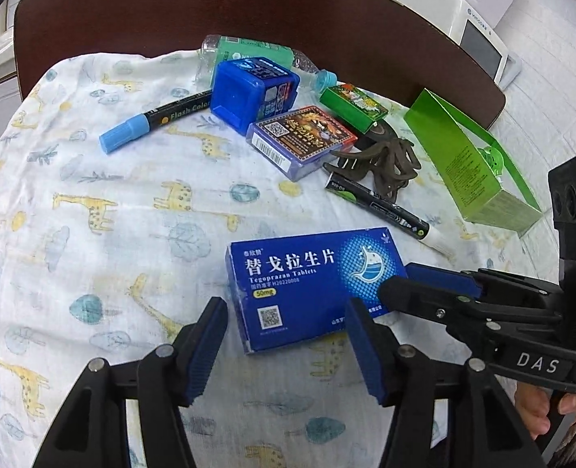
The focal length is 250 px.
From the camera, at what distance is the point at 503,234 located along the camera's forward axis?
27.8cm

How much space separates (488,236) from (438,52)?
0.891ft

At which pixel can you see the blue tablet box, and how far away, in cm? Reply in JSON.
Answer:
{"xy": [310, 291], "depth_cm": 11.9}

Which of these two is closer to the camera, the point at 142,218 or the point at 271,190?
the point at 142,218

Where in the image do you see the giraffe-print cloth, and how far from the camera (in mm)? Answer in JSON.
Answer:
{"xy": [86, 218], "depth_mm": 115}

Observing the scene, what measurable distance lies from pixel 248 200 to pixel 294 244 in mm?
50

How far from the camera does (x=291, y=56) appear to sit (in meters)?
0.201

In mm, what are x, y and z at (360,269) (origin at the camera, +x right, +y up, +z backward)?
(40, -20, -134)

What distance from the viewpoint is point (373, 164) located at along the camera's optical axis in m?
0.199

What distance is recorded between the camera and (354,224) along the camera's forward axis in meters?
0.176

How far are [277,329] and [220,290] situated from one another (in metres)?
0.037

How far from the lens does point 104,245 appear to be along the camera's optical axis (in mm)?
112

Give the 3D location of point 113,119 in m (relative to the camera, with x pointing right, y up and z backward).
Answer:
(-0.153, 0.101, -0.162)

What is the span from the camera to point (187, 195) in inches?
5.75

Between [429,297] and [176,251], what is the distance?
5.19 inches

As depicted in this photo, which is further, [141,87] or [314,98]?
[314,98]

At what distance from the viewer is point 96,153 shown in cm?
14.0

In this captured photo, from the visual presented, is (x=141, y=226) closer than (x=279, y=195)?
Yes

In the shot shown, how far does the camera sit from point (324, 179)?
19.3cm
